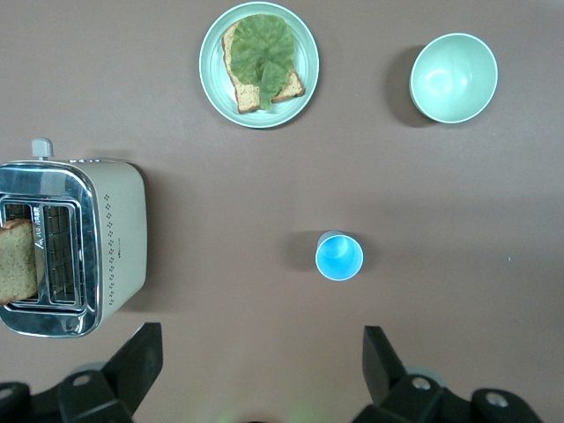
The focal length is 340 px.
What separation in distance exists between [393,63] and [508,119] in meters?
0.23

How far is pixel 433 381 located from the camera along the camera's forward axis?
0.347 ft

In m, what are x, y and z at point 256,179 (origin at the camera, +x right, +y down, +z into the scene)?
(-0.050, -0.065, 0.619)

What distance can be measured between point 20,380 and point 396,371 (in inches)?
34.22

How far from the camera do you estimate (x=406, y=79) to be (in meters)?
0.58

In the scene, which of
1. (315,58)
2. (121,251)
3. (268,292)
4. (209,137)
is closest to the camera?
(121,251)

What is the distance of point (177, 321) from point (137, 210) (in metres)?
0.24

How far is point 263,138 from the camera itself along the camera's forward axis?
23.87 inches

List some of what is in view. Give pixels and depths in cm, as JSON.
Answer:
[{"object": "lone cup", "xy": [338, 256], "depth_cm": 61.8}]

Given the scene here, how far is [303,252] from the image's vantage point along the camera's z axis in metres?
0.64

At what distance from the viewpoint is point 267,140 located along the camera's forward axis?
607mm

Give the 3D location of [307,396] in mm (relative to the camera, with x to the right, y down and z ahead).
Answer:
(47, 368, 692)

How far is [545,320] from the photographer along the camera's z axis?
655 millimetres

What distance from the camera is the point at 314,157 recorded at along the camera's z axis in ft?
2.00

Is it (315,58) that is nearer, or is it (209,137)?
(315,58)

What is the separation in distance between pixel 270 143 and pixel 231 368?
0.45 meters

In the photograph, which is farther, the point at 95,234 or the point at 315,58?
the point at 315,58

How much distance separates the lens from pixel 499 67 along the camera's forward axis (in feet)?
1.90
